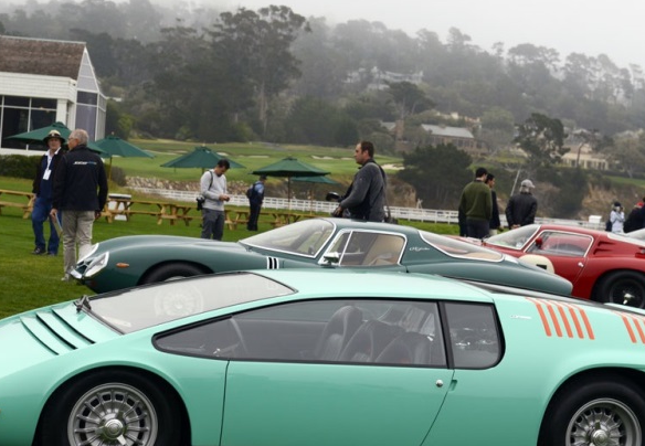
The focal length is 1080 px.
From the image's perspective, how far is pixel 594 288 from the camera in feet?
46.7

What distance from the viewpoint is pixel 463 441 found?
562cm

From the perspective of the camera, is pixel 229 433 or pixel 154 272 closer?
pixel 229 433

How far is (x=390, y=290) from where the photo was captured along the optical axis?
5812mm

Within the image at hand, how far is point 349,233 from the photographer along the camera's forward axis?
10.2 m

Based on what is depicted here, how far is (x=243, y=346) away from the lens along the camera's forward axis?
215 inches

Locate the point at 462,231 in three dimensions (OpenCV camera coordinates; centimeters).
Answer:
(235, 14, 1819)

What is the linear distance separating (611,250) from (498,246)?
1.53 metres

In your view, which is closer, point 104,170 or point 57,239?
point 104,170

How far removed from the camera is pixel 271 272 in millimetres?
6350

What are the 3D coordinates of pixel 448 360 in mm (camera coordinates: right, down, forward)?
(660, 717, 5645)

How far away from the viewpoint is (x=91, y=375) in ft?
17.0

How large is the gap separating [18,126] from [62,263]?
136 feet

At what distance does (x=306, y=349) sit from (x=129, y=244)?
511cm

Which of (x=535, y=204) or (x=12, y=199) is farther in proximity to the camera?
(x=12, y=199)

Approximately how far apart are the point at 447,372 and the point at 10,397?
85.6 inches

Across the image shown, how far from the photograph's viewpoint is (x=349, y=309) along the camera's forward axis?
224 inches

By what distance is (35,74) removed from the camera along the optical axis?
179ft

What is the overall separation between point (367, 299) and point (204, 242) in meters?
4.92

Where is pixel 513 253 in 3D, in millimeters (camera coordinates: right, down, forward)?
(2562, 408, 14530)

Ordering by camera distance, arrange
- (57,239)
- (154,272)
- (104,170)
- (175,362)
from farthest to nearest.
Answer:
(57,239)
(104,170)
(154,272)
(175,362)

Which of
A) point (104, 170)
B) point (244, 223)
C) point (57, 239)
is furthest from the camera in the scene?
point (244, 223)

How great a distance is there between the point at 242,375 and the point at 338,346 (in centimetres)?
55
